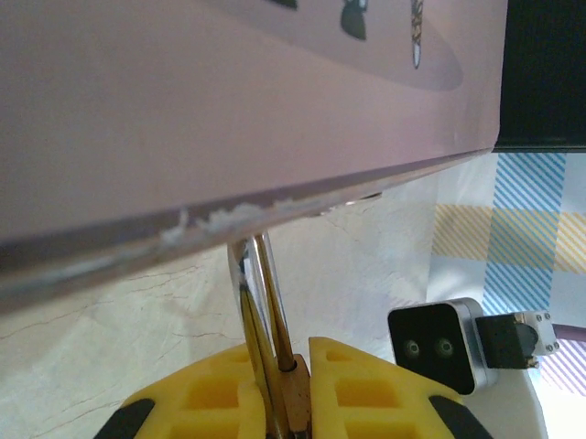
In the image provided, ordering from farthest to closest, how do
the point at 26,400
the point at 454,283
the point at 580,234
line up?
1. the point at 454,283
2. the point at 580,234
3. the point at 26,400

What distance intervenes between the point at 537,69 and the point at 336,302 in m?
0.328

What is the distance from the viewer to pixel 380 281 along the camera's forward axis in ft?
1.169

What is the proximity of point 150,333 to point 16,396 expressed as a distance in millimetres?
42

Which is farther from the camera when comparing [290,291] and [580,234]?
[580,234]

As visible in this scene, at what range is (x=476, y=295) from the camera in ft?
1.919

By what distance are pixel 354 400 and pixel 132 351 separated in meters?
0.088

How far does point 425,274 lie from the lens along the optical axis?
1.782 feet

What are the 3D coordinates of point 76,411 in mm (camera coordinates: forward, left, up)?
(109, 65, -59)

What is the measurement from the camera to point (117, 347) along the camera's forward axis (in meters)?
0.119

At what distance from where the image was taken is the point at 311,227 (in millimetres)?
225

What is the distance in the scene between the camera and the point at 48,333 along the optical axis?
3.95 inches

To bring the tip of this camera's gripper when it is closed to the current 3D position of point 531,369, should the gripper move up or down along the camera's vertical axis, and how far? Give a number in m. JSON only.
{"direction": "down", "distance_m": 0.031}

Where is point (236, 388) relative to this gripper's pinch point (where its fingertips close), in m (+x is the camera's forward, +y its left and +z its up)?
(-0.025, 0.011, 0.003)

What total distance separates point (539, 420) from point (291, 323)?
0.125 m

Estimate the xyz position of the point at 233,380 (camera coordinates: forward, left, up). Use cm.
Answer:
(6.9, 1.0, -3.1)

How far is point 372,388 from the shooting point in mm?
70

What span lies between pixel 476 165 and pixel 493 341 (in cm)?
49.8

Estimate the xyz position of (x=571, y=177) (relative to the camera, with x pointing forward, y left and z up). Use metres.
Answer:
(0.518, -0.414, 0.062)

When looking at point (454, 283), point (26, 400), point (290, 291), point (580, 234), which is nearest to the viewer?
point (26, 400)

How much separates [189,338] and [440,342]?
0.114 metres

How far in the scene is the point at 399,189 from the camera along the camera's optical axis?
0.379m

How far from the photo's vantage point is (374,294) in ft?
1.127

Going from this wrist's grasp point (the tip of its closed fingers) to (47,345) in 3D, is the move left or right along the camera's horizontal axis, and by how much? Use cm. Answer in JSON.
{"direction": "left", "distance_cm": 6.9}

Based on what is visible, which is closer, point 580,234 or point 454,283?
point 580,234

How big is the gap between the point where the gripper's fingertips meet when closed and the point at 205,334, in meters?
0.072

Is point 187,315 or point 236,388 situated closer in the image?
point 236,388
